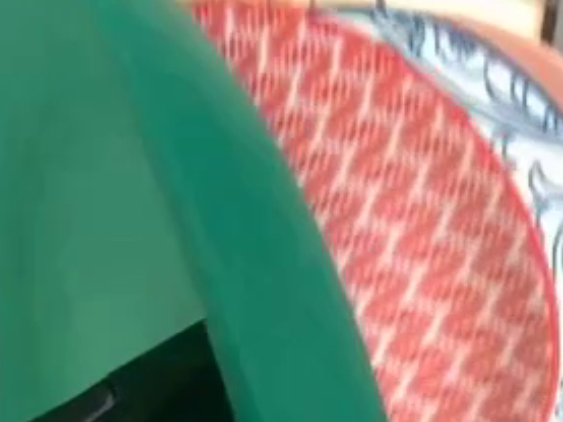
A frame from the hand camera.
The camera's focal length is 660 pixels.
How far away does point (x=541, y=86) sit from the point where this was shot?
about 209 mm
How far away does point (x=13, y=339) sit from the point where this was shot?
about 210 mm
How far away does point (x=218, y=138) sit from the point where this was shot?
about 75 mm
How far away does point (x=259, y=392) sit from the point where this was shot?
about 67 mm
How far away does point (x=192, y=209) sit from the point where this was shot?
about 69 mm
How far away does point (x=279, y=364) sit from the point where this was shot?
about 69 mm
